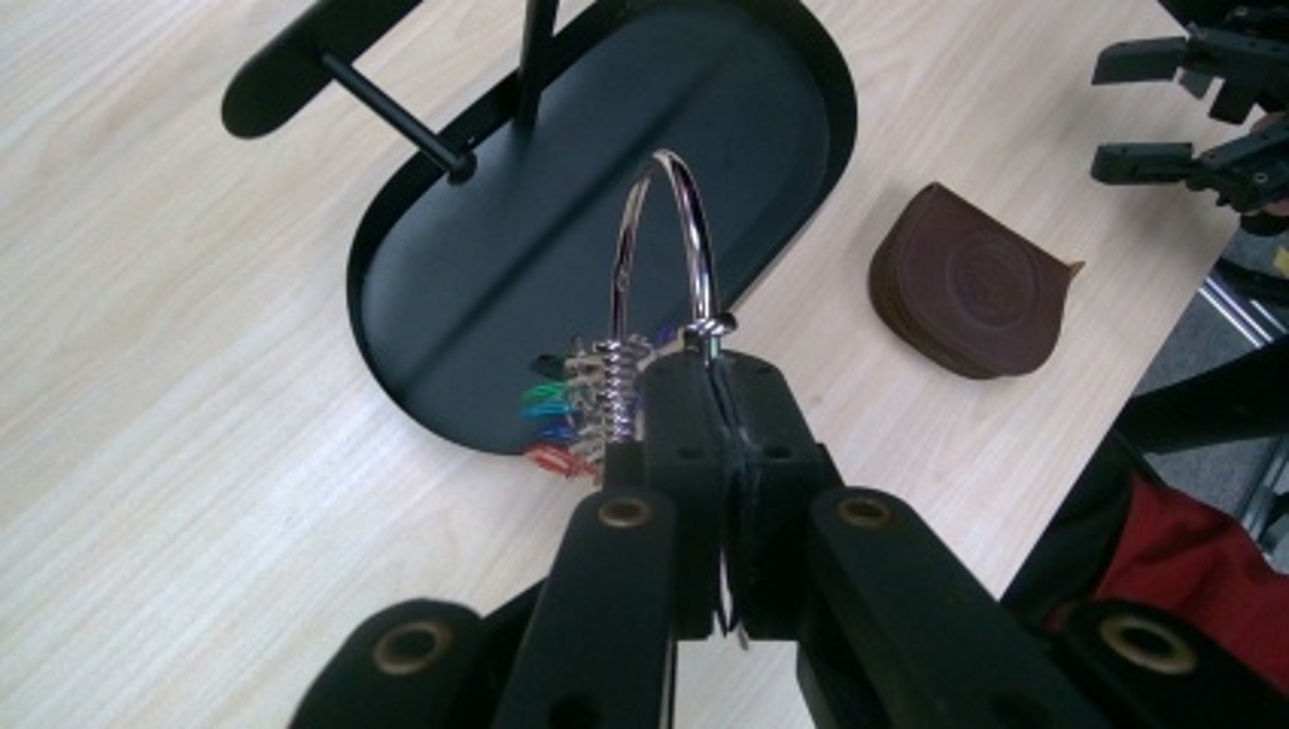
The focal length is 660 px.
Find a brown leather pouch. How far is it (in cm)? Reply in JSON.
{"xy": [968, 287], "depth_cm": 35.2}
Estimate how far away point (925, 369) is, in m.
0.37
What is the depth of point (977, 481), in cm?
36.5
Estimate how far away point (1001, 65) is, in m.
0.42
